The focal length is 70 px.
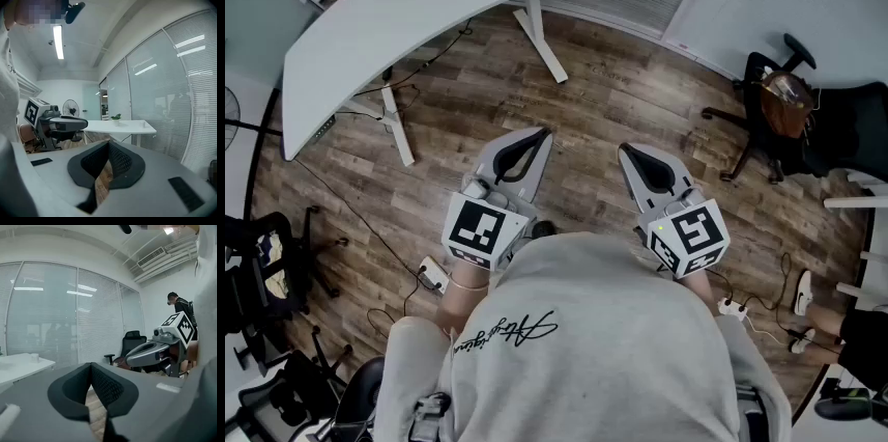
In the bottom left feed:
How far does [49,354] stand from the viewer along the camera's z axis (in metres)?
0.828

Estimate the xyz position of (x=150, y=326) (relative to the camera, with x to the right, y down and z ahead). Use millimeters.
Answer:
(1441, -219, 2467)

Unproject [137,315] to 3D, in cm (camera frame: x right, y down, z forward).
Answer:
(91.4, -55.0, 224.9)

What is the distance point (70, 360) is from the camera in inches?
39.81

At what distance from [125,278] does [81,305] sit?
1838 mm

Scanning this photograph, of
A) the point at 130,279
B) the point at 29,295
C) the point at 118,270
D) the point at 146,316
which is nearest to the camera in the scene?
the point at 29,295

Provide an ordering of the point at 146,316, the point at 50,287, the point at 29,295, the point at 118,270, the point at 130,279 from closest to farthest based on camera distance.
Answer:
1. the point at 29,295
2. the point at 50,287
3. the point at 118,270
4. the point at 130,279
5. the point at 146,316

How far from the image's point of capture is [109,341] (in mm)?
1487

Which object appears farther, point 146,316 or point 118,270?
point 146,316

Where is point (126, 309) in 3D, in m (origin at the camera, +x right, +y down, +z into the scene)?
(0.480, -0.609, 1.892)

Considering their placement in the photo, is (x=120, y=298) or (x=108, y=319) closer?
(x=108, y=319)

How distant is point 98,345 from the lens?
1327 mm

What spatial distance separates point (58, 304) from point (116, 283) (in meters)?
1.566

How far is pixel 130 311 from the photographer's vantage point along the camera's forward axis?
6.572ft

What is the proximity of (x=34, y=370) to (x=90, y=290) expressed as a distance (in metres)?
1.448

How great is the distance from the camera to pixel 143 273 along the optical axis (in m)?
2.079

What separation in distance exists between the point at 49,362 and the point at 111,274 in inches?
86.84

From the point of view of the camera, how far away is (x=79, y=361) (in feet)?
3.570

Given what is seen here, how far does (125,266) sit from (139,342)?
2704mm

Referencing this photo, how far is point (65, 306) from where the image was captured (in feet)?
3.156

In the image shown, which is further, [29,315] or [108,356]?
[108,356]

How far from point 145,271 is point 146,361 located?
10.047ft

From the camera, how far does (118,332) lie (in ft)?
5.483
